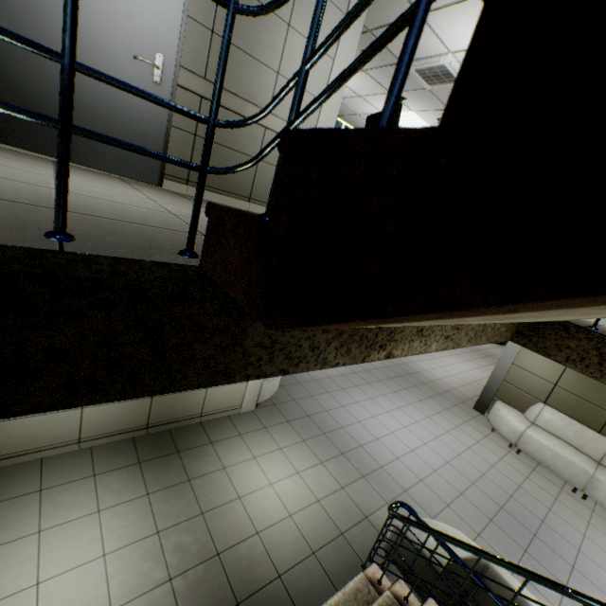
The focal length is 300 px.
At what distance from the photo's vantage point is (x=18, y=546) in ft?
9.53

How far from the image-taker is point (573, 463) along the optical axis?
19.9ft

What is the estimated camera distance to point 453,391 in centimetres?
896

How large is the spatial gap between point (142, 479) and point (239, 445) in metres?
1.40

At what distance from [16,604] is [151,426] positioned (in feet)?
6.93

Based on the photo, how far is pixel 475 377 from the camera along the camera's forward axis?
34.7 ft

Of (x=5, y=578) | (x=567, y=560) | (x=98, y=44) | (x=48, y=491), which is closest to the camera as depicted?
(x=98, y=44)

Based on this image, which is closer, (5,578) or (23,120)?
(23,120)

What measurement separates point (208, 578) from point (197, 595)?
0.55ft

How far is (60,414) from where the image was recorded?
3.70m

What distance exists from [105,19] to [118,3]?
160 millimetres

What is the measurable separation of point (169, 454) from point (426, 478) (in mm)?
4284

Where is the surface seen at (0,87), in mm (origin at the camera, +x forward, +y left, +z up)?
(2305, 2301, 1638)

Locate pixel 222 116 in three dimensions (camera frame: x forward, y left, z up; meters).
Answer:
(3.44, 0.92, 2.11)

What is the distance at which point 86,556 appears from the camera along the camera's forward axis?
298 centimetres

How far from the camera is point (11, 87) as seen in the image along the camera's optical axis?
2.33 meters

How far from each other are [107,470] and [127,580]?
4.44 feet

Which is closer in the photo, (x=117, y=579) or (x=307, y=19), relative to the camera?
(x=117, y=579)

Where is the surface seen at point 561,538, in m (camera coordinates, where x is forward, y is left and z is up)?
(4.90, -4.17, -3.80)

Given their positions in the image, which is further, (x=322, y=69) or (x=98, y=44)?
(x=322, y=69)

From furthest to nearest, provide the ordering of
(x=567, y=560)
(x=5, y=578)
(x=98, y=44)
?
(x=567, y=560), (x=5, y=578), (x=98, y=44)

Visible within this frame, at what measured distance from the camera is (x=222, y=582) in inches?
122

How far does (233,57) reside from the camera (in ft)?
10.7
